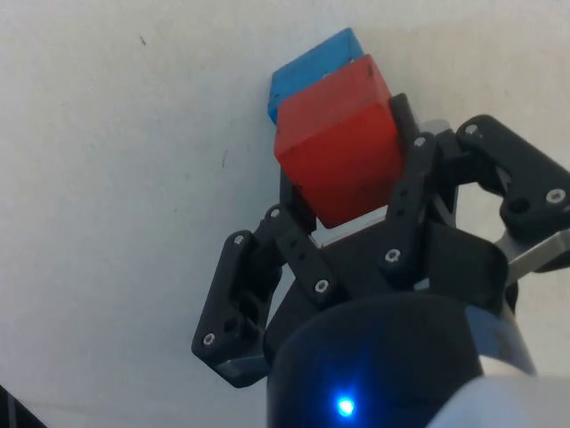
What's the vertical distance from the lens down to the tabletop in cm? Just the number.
29

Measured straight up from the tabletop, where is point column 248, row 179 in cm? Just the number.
0

